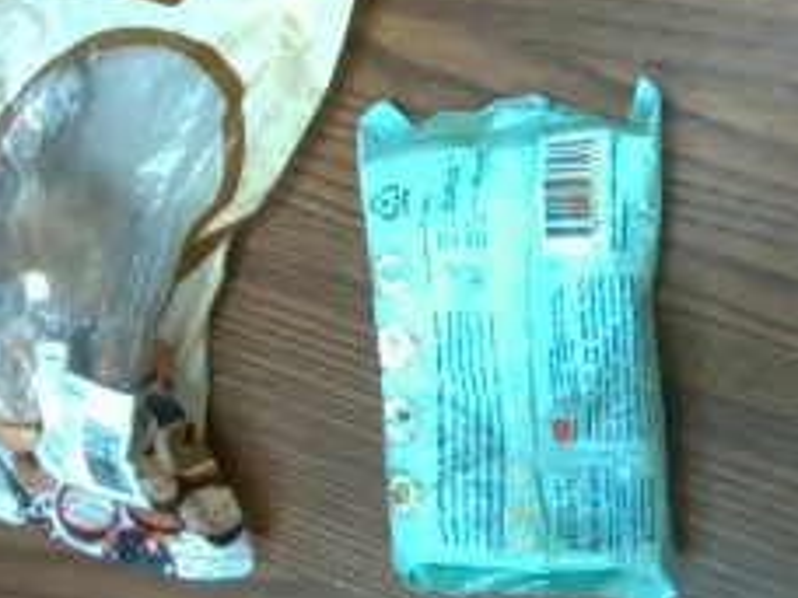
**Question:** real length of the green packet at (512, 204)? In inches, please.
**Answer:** 4.9 in

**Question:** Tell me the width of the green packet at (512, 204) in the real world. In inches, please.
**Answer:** 2.8 in

